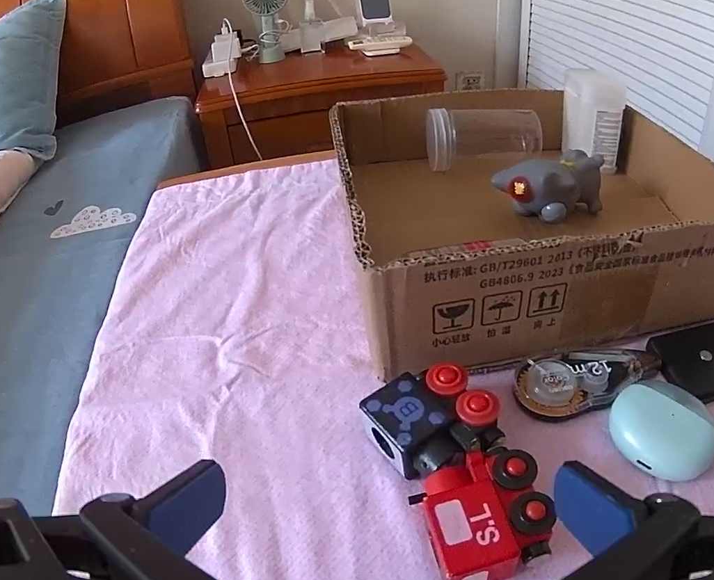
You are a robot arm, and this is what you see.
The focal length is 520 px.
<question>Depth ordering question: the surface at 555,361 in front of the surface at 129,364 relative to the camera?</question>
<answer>yes</answer>
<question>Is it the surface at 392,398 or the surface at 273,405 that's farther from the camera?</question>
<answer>surface at 273,405</answer>
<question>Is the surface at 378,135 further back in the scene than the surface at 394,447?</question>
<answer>yes</answer>
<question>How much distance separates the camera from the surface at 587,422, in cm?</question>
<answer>23.6</answer>
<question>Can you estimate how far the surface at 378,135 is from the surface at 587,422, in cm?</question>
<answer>29.5</answer>
